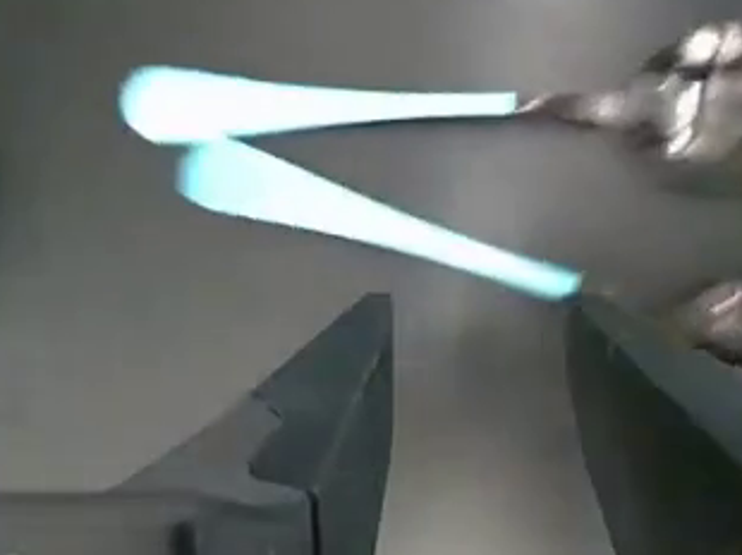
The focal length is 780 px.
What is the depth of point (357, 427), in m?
0.074
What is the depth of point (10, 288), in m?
0.193
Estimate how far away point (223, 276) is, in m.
0.187
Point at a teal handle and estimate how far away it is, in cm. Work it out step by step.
Location: (185, 106)
Edges: (120, 105), (515, 105)
Span in pixels = 515 - 120 = 395 px
Physical span ≈ 9.9 cm
Depth = focal length · physical span / span in pixels = 780 · 9.9 / 395 = 19.5 cm
